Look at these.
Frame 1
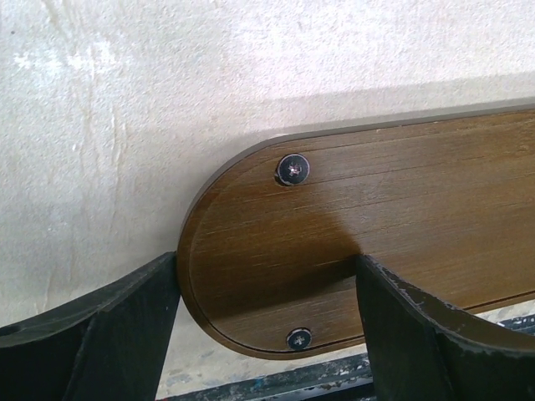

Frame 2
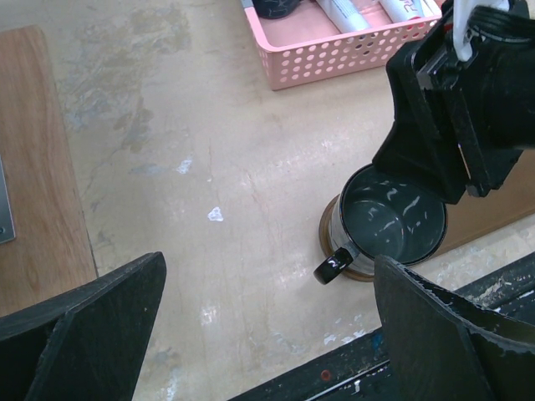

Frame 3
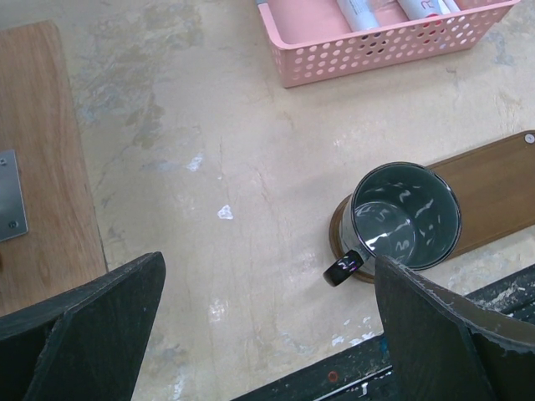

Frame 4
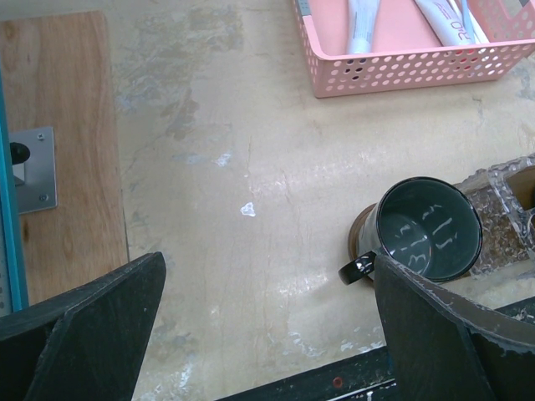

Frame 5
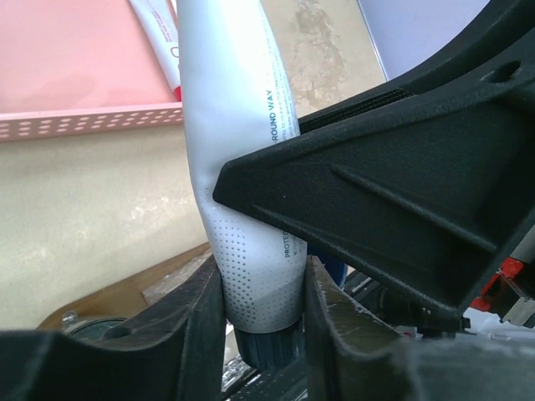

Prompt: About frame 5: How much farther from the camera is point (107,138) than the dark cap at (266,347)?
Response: Approximately 26.7 cm

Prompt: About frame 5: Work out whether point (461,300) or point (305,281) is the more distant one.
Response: Point (305,281)

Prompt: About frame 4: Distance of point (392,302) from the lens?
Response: Approximately 11.8 cm

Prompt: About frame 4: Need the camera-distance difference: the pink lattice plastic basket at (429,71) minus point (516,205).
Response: Approximately 13.5 cm

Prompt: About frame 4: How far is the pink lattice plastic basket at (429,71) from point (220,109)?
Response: Approximately 26.5 cm

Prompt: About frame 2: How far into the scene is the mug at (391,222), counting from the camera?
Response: Approximately 35.2 cm

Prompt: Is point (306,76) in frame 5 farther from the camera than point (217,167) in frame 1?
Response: Yes

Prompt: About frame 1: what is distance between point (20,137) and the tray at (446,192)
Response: Approximately 16.7 cm

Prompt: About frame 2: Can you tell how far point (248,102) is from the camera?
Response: Approximately 44.9 cm

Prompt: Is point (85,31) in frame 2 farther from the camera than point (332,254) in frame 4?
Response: Yes

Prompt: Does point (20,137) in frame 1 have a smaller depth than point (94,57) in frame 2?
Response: Yes

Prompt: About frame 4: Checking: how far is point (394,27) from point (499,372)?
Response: Approximately 54.5 cm

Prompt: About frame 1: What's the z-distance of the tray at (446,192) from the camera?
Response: Approximately 14.7 cm

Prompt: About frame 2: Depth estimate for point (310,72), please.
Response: Approximately 43.5 cm

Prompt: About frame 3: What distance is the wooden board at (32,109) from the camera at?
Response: Approximately 42.9 cm

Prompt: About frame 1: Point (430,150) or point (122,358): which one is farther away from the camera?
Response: Point (430,150)

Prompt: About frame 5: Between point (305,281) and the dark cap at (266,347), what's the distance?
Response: Approximately 2.7 cm

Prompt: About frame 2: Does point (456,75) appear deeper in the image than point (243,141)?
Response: No

